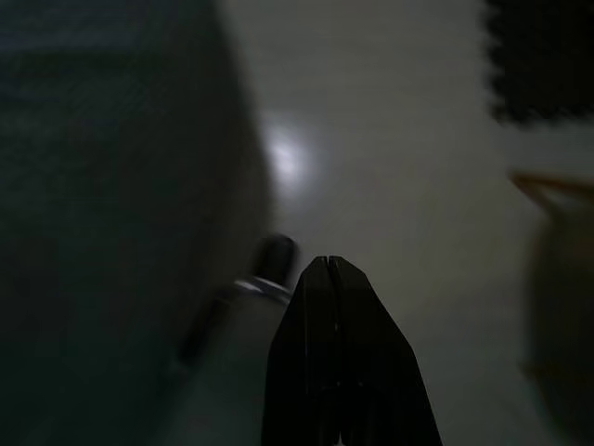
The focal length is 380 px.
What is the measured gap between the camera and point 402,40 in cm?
78.4

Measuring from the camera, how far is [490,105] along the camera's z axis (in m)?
0.74

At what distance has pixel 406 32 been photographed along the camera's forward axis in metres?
0.79

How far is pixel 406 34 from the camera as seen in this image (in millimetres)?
785

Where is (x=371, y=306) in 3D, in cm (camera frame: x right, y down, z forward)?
(1.6, 1.9, 8.3)

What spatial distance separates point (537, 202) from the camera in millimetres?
739

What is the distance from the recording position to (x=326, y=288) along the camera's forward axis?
0.287 feet

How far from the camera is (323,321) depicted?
0.08m

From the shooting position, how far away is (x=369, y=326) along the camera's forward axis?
7.8 centimetres

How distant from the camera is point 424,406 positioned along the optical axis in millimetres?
66
